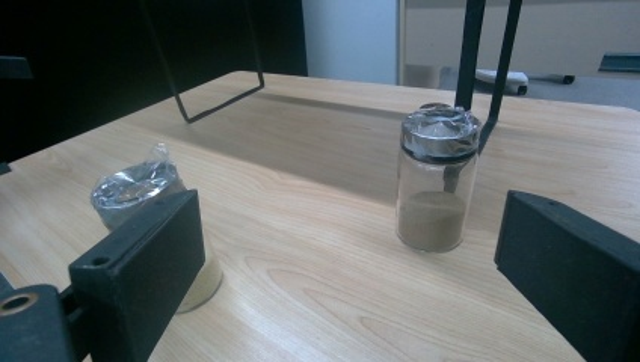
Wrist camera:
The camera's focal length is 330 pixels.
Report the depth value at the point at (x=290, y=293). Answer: Somewhere near 29.2 cm.
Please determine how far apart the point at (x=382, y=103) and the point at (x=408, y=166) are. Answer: Best guess: 39.6 cm.
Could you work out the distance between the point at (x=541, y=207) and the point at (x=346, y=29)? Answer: Roughly 195.8 cm.
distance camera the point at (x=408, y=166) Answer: Its depth is about 27.2 cm.
